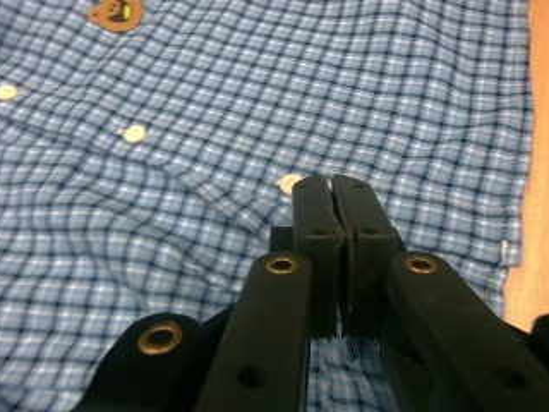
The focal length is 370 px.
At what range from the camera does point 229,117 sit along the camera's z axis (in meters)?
0.182

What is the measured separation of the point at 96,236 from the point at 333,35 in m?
0.151

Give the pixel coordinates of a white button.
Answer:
[289,182]

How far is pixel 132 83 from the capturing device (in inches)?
7.87

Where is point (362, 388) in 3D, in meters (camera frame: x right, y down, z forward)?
(0.029, 0.060, 0.120)

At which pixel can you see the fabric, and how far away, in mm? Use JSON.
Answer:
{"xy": [148, 198], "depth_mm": 167}

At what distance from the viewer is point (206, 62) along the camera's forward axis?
0.201 metres

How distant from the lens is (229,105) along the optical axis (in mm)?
186

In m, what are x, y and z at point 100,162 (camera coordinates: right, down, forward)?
(-0.080, -0.020, 0.177)

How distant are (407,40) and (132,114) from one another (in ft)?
0.464

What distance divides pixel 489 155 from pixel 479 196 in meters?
0.021

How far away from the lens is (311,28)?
0.201m

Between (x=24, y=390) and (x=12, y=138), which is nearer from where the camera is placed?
(x=24, y=390)

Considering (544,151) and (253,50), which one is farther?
(253,50)

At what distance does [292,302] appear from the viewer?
0.065 meters

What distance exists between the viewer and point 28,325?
0.477 ft

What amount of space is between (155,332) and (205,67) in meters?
0.166

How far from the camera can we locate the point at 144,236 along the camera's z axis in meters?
0.147

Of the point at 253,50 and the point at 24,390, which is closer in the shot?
the point at 24,390
